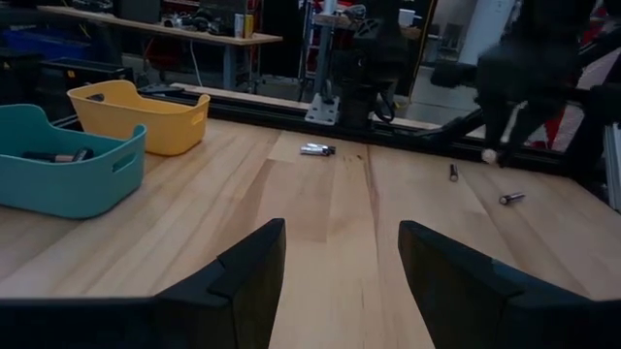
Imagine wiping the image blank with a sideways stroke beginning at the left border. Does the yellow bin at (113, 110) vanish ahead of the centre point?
yes

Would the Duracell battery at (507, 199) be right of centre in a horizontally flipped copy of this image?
no

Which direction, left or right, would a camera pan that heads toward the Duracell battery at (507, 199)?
right

